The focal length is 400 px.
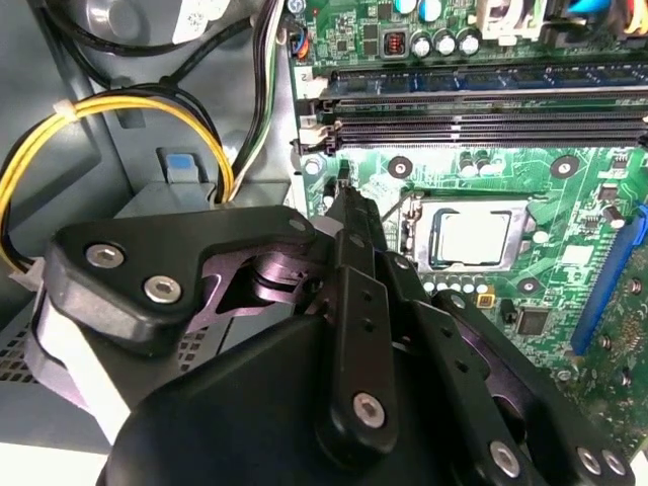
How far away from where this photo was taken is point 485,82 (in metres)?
0.146

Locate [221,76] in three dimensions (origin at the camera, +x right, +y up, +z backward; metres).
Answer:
(-0.049, 0.079, -0.192)

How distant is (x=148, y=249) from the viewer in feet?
0.256

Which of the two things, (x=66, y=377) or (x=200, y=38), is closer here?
(x=66, y=377)

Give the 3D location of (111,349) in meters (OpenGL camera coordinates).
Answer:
(-0.036, -0.018, -0.067)

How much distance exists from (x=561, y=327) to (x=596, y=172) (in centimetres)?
10.7

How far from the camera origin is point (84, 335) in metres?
0.067

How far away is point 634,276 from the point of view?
0.190 meters

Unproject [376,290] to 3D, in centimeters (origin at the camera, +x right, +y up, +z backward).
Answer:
(1.3, -1.2, -9.8)

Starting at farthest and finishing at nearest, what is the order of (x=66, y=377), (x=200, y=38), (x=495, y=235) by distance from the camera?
(x=495, y=235)
(x=200, y=38)
(x=66, y=377)

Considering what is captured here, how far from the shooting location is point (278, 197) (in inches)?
8.22

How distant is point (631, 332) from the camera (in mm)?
191

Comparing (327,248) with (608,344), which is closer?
(327,248)

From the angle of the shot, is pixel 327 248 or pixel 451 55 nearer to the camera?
pixel 327 248

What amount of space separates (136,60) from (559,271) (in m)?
0.247

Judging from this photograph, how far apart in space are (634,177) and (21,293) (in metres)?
0.275

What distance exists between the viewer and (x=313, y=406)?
0.221ft

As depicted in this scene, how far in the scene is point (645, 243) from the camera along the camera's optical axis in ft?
0.600

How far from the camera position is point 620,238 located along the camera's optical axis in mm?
197

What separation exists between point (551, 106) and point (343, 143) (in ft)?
0.297

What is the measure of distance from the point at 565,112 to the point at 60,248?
18.5 centimetres

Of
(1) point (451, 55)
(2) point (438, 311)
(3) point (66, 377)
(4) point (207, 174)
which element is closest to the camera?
(3) point (66, 377)
